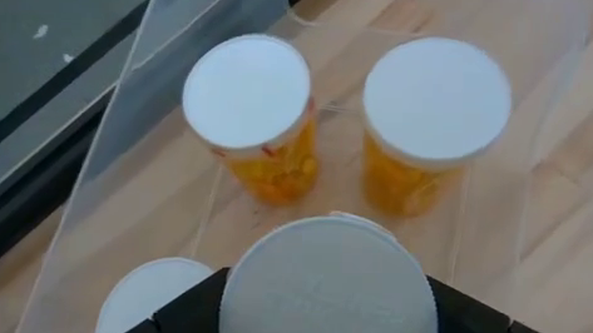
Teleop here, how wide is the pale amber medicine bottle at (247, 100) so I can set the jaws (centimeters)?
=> 4.1cm.
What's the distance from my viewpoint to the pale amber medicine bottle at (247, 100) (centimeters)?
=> 13.5cm.
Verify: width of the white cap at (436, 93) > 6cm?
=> No.
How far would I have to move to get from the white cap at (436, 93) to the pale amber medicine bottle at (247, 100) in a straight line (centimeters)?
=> 6.1cm.
